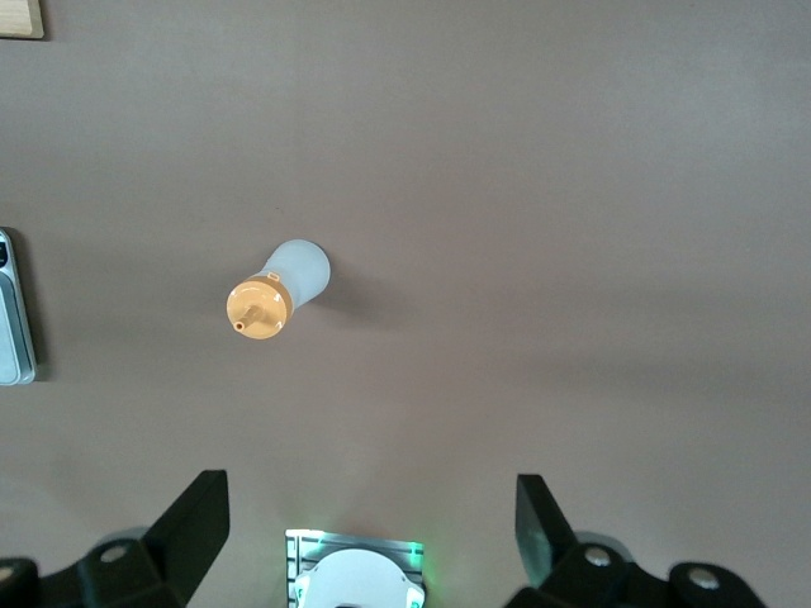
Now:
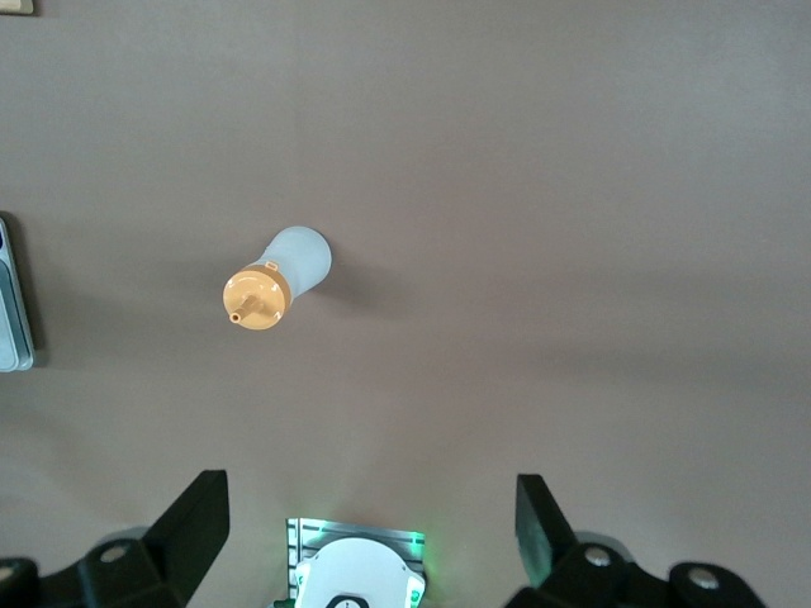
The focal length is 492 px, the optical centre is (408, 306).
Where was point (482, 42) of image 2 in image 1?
[474, 62]
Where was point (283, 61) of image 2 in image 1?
[283, 81]
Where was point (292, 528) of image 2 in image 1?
[291, 541]
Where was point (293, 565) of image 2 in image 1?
[292, 578]
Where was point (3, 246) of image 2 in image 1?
[8, 261]
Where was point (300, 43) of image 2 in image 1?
[300, 64]
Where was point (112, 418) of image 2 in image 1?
[112, 431]
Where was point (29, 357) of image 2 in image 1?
[31, 371]
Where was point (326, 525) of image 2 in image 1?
[325, 536]
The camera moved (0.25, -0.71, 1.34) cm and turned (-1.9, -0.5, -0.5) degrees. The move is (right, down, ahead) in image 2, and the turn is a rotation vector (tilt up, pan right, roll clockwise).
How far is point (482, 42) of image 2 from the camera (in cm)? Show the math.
Same point in image 1: (474, 62)
Lens distortion: small
Corrected for the turn = (474, 62) rotated by (1.9, 0.5, 0.5) degrees = (482, 42)
Parallax in x = 482 - 482 = 0 px, too small to triangulate
Depth by eye: about 47.1 cm
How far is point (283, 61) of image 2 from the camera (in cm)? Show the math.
Same point in image 1: (283, 81)
Lens distortion: small
Corrected for the turn = (283, 81) rotated by (1.9, 0.5, 0.5) degrees = (288, 60)
Parallax in x = 288 - 283 = 5 px, too small to triangulate
Depth by eye: about 49.2 cm
